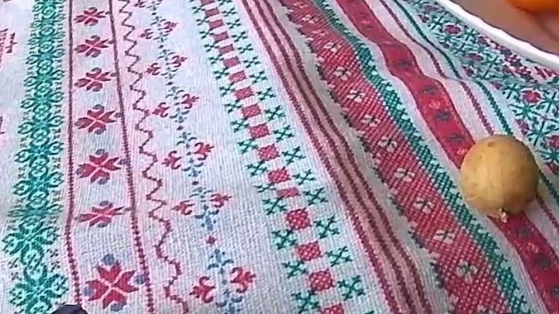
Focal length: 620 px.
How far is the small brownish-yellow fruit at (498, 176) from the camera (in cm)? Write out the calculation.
True size ≈ 2.5 cm
Endpoints: (498, 135), (498, 217)
Apparent size = 217 - 135 = 82 px
Depth = focal length × true size / apparent size = 620 × 2.5 / 82 = 18.9 cm
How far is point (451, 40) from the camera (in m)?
0.270
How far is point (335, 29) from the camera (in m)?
0.265
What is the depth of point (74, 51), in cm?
26.9
